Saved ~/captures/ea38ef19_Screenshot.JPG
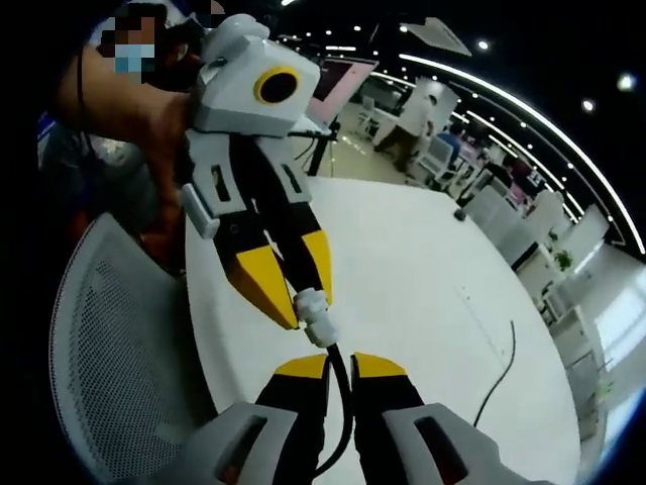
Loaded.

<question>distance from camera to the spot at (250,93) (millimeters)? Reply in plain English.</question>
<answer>The estimated depth of the spot at (250,93) from the camera is 93 mm.</answer>
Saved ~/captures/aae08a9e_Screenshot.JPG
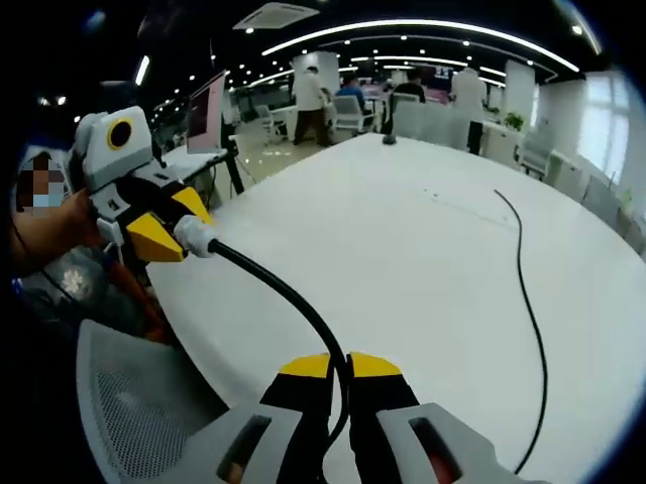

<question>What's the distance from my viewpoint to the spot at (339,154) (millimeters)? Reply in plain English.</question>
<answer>The spot at (339,154) has a depth from the camera of 785 mm.</answer>
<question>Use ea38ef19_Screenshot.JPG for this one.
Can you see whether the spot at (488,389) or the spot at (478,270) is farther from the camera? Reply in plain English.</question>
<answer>Of the spot at (488,389) and the spot at (478,270), the camera is farther from the spot at (478,270).</answer>
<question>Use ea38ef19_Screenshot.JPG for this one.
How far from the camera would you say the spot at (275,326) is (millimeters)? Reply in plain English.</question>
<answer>The estimated depth of the spot at (275,326) from the camera is 286 mm.</answer>
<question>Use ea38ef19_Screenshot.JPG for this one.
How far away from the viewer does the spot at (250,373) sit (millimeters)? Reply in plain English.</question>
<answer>The distance from the camera to the spot at (250,373) comes out to 228 mm.</answer>
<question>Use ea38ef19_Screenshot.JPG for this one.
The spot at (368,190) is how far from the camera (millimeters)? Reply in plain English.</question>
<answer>Looking through the camera, the spot at (368,190) is about 684 mm away.</answer>
